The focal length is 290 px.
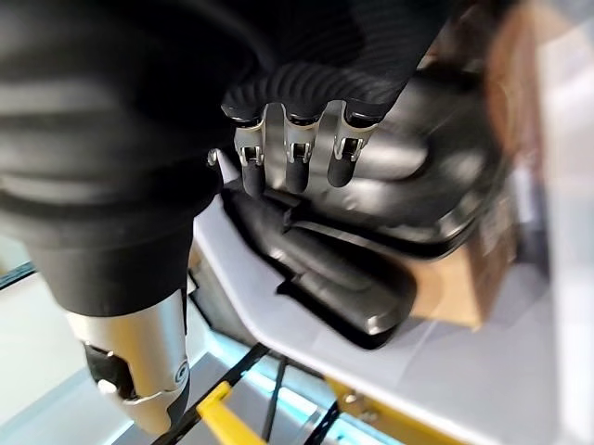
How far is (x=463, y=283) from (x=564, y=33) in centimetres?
20.8

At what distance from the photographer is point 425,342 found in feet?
1.060

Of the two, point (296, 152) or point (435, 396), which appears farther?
point (435, 396)

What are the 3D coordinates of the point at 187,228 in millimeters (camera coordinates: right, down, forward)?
(-22, -2, 67)

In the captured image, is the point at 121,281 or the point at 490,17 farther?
the point at 490,17

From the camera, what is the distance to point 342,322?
1.213 ft

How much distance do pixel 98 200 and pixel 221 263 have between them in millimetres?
363

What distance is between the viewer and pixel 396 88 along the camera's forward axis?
0.259ft

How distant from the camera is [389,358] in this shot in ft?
1.090

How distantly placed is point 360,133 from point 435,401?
0.275 m

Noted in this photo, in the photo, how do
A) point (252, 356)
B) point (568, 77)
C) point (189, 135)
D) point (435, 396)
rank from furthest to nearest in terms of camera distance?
point (252, 356)
point (435, 396)
point (568, 77)
point (189, 135)

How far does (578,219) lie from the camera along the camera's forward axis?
0.112 meters

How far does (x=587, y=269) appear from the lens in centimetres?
11.8

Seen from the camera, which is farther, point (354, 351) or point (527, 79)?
point (354, 351)

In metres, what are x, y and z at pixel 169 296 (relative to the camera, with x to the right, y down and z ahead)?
(-0.028, 0.015, 0.072)

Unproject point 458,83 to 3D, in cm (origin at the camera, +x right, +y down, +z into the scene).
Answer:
(10.4, -9.0, 17.1)

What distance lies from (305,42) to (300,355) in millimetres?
399

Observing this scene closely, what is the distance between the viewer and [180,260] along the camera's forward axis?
0.070 meters

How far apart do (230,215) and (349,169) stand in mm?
270

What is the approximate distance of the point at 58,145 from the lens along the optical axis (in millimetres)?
47

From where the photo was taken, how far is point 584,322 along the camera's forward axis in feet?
0.420

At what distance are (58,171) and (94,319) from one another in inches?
1.37

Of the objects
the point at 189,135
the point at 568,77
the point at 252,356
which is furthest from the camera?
the point at 252,356
